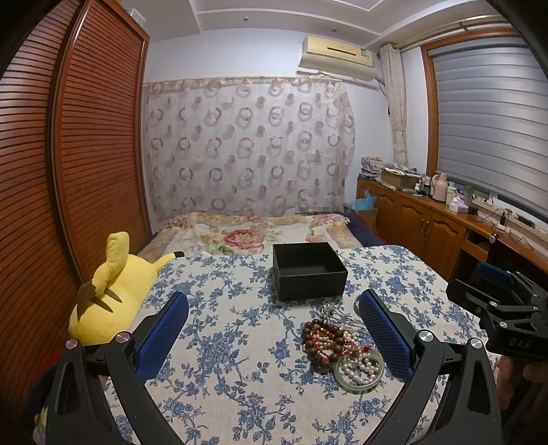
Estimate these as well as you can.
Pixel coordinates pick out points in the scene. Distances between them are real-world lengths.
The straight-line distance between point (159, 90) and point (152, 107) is 20.2 centimeters.
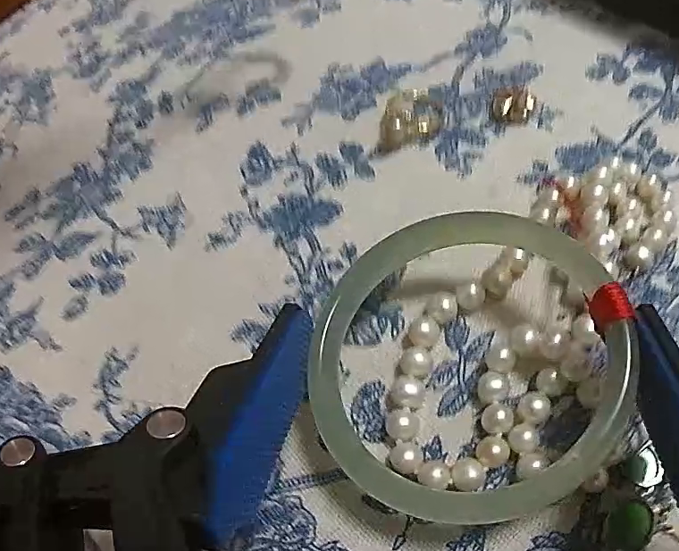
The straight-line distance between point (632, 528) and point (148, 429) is 9.9 centimeters.
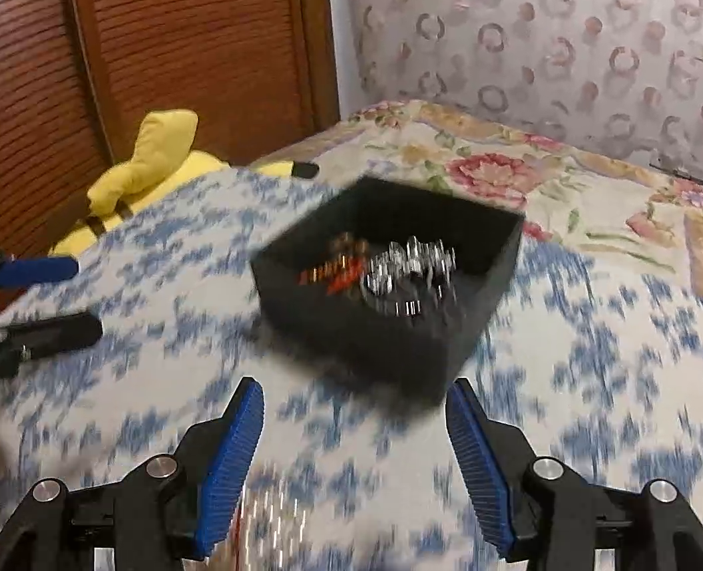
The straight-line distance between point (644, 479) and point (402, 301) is 18.5 centimeters.
